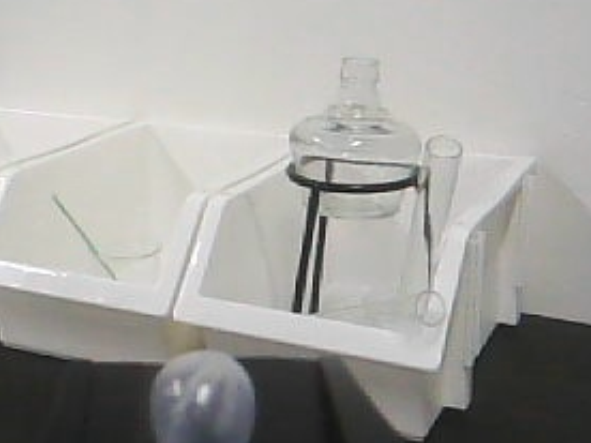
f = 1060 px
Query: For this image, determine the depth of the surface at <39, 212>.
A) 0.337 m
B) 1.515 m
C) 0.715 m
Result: C) 0.715 m
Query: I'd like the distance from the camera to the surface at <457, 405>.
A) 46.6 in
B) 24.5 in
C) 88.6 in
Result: B) 24.5 in
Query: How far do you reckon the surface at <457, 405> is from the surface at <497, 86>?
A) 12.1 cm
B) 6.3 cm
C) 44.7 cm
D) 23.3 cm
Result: D) 23.3 cm
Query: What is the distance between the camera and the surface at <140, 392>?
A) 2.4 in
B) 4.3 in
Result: B) 4.3 in
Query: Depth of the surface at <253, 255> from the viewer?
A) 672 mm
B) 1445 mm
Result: A) 672 mm
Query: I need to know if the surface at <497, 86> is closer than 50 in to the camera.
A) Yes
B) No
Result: A) Yes
